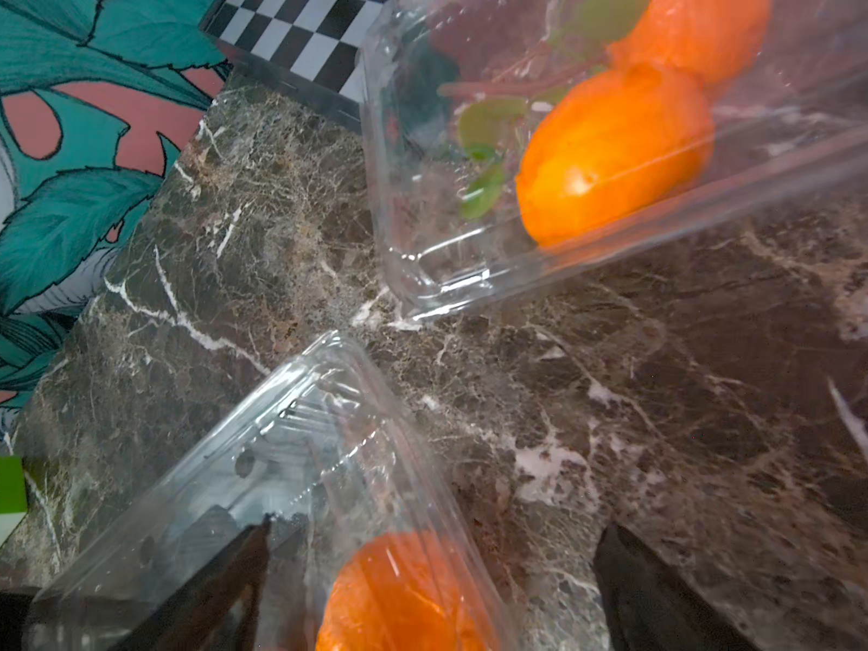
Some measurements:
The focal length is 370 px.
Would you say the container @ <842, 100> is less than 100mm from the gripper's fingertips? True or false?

False

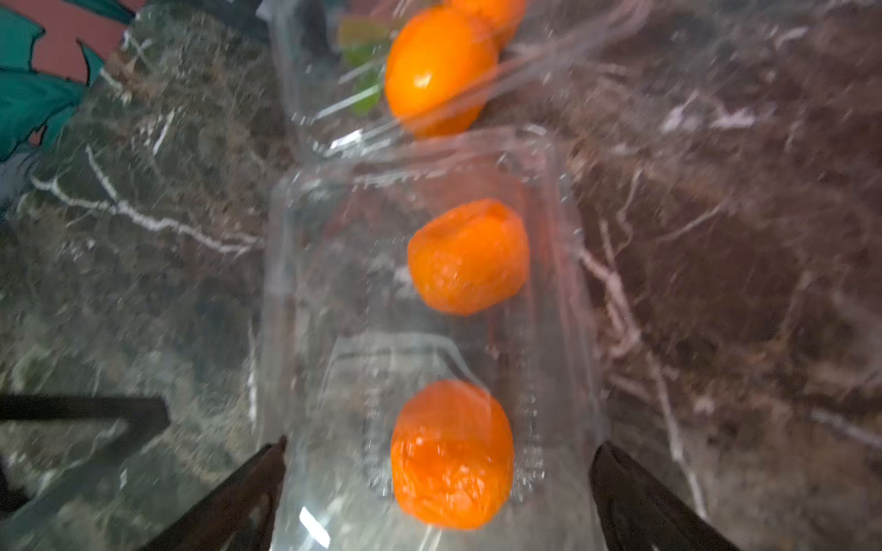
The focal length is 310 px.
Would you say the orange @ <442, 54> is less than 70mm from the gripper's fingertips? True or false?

False

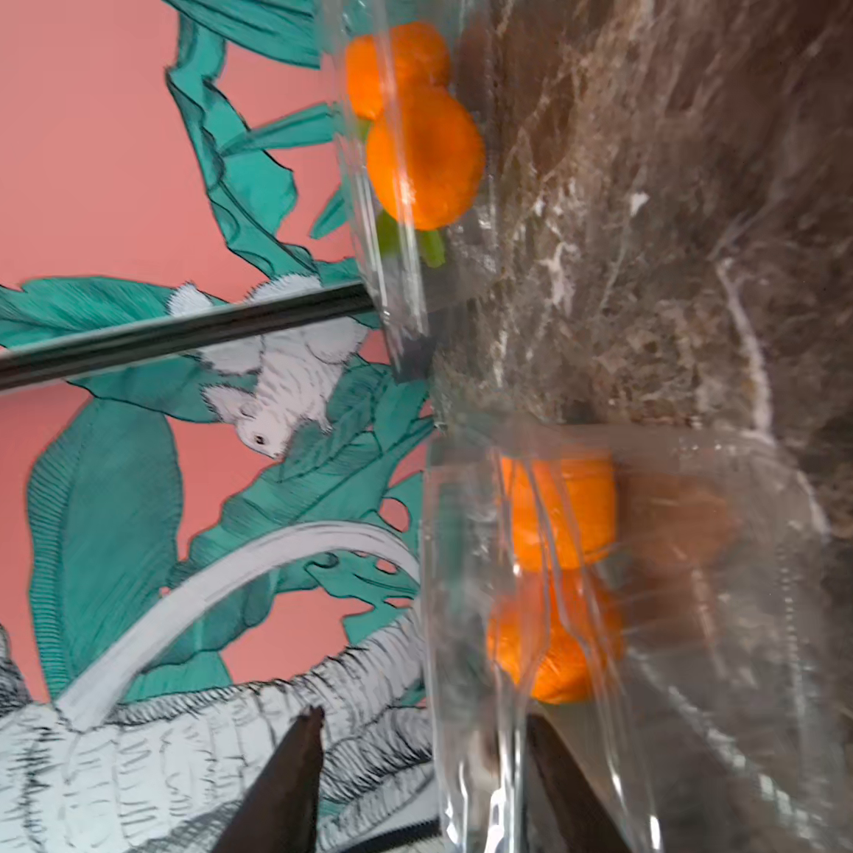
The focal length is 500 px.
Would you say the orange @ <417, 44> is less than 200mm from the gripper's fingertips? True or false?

False

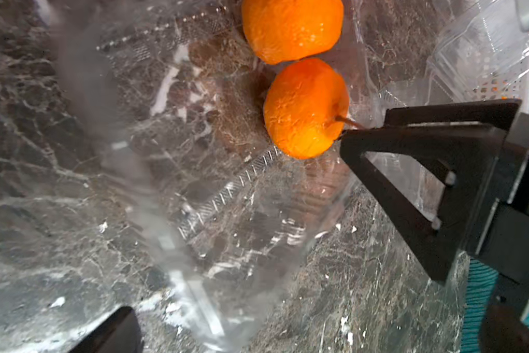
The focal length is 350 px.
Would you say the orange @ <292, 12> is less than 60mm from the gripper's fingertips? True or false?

False

